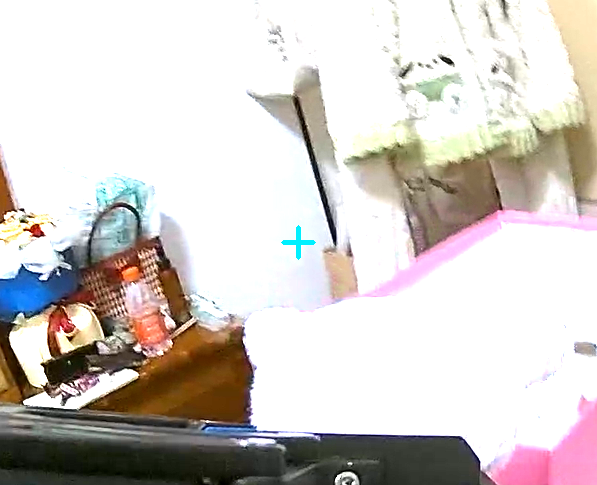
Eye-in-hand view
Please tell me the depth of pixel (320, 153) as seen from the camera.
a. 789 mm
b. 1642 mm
b. 1642 mm

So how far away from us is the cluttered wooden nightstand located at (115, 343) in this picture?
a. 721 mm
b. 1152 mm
b. 1152 mm

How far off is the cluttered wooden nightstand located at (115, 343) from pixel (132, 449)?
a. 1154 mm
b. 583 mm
a. 1154 mm

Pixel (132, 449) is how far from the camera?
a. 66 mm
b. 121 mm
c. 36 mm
a. 66 mm

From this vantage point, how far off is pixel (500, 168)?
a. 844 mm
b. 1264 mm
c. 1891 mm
b. 1264 mm

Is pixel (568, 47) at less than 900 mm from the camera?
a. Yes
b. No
b. No

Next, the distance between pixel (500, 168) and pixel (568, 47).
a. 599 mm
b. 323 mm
b. 323 mm

